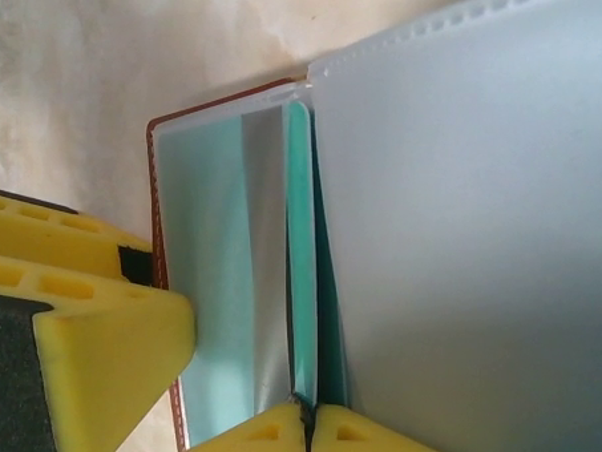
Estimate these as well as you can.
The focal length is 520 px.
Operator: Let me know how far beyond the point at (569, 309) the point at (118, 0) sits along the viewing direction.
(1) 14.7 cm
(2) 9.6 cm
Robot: 2
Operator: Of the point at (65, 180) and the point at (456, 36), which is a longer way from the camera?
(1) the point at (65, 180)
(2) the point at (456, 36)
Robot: 1
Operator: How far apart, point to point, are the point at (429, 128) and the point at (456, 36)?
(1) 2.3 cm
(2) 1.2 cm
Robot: 2
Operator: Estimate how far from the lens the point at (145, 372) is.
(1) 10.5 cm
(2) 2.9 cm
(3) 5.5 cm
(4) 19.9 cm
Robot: 1
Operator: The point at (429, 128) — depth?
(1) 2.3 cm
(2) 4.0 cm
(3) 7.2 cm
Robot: 3
